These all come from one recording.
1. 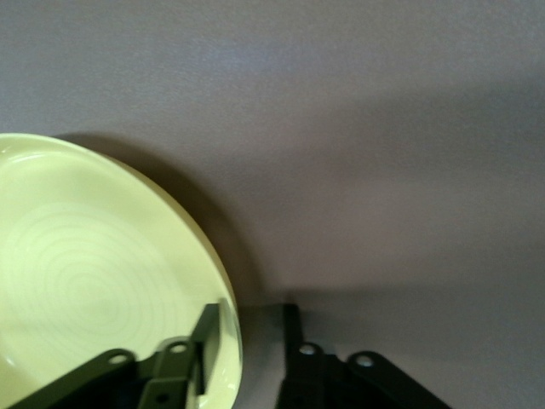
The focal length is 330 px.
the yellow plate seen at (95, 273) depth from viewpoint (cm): 17.2
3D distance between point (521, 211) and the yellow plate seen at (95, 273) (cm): 19.7
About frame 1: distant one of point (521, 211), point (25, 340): point (25, 340)
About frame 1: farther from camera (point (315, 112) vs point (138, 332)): point (138, 332)
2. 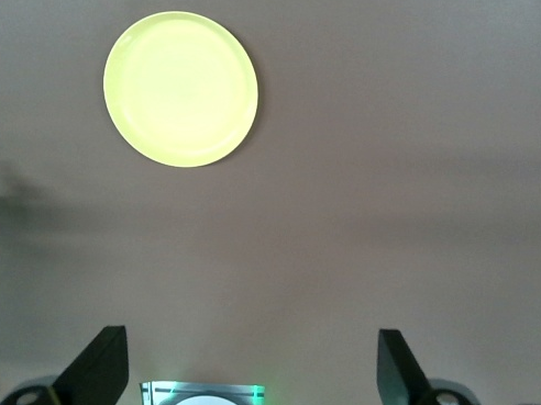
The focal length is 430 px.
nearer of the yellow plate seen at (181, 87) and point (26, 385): yellow plate seen at (181, 87)
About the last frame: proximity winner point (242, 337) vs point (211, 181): point (211, 181)
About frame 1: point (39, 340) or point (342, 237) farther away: point (39, 340)
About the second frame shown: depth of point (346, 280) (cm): 61.8
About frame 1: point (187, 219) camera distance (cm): 14.6
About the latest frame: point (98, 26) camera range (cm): 50.4
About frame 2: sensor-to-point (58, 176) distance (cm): 57.5
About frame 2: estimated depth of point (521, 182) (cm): 55.6
